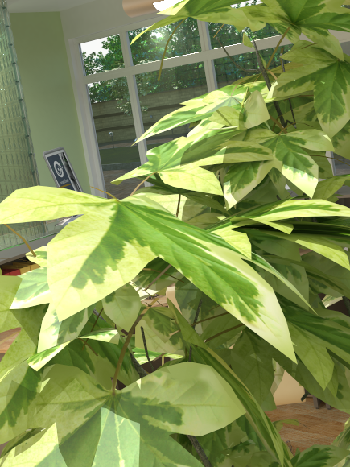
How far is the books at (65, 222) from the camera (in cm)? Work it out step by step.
Endpoints: (57, 227), (77, 214)
Real size ≈ 14.6 cm
Size in pixels = √((77 − 57)² + (227 − 214)²) = 24 px
Focal length ≈ 710 px
Distance = focal length × real size ÷ size in pixels = 710 × 14.6 ÷ 24 = 431.9 cm
